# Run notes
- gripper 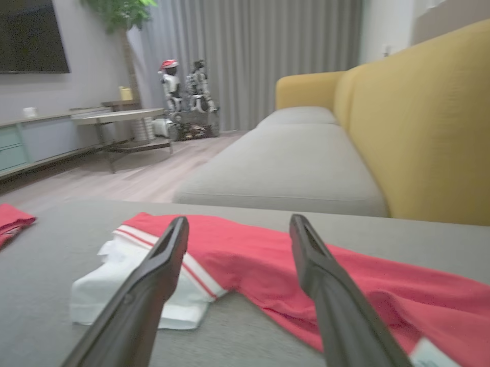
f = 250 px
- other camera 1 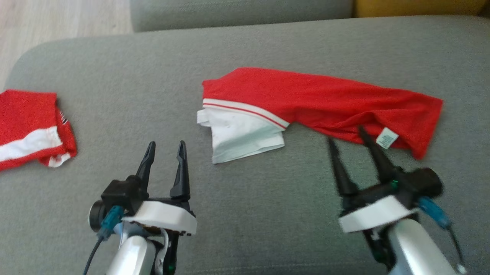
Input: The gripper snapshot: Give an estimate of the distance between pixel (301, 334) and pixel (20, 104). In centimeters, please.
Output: 295
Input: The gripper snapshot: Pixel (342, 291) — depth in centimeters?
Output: 7
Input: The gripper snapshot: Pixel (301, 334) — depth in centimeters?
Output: 20
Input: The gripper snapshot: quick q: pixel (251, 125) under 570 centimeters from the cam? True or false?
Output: True.
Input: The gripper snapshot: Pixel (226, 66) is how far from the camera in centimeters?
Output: 362
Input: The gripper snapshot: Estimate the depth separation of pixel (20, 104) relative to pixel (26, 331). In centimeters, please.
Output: 194
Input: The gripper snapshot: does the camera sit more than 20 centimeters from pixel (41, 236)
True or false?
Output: True.
